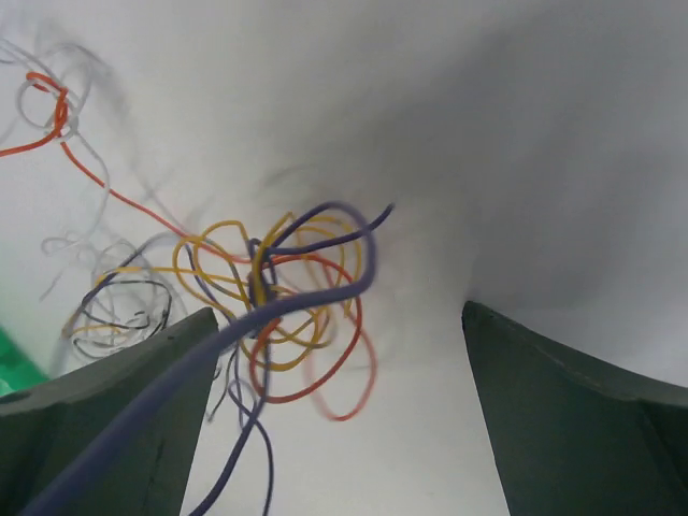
distance from camera to point column 132, row 475? Reply in plain English.
Answer:
The distance between the lens and point column 132, row 475 is 88 mm.
Give me the direct distance from point column 469, row 212 to point column 391, row 280. Reply in plain English.
Answer:
A string stretched from point column 469, row 212 to point column 391, row 280 would measure 42 mm.
Find the depth of point column 57, row 242. Reply in plain English.
Answer:
In camera coordinates, point column 57, row 242 has a depth of 285 mm.
am i right that point column 481, row 344 is further from camera than point column 15, row 367
Return a boolean.
Answer:
False
Which of point column 391, row 280 and point column 469, row 212 is at the front, depth-wise? Reply in plain English.
Answer:
Of point column 391, row 280 and point column 469, row 212, the lower depth value goes to point column 469, row 212.
Measure the straight-line distance from point column 15, row 367 to point column 132, row 475. Reply in plain English.
Answer:
The distance from point column 15, row 367 to point column 132, row 475 is 492 mm.
